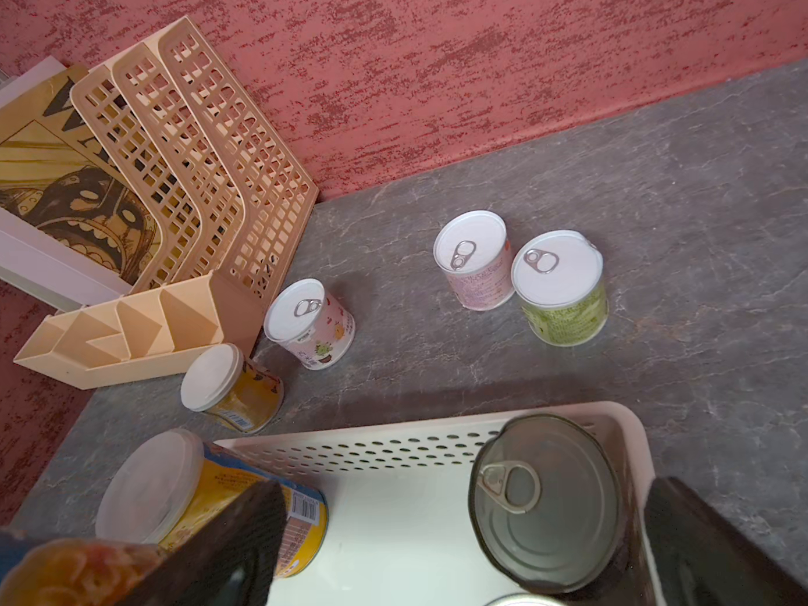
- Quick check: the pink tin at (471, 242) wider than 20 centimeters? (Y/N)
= N
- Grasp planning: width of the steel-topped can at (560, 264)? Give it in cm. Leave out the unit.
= 6.7
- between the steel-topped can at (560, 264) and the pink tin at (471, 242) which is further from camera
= pink tin
